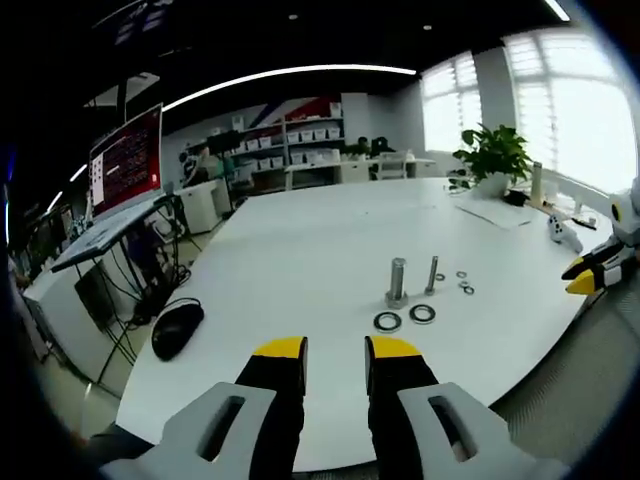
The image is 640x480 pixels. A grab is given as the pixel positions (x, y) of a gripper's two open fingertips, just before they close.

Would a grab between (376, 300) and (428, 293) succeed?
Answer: No

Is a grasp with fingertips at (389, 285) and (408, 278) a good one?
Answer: Yes

